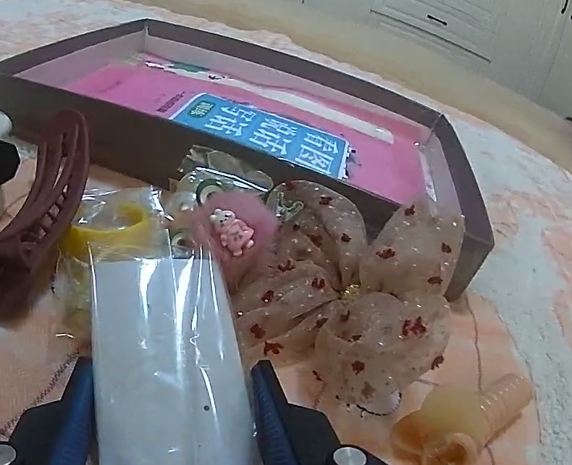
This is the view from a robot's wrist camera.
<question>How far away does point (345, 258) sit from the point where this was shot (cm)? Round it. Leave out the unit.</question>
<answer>17</answer>
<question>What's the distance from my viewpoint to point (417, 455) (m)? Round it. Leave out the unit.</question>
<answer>0.13</answer>
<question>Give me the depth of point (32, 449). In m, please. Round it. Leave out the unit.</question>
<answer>0.06</answer>
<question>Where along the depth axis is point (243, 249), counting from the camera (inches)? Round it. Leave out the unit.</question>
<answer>6</answer>
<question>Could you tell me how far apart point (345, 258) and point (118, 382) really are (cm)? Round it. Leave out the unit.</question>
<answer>10</answer>
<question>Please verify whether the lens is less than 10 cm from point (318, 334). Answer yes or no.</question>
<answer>No</answer>
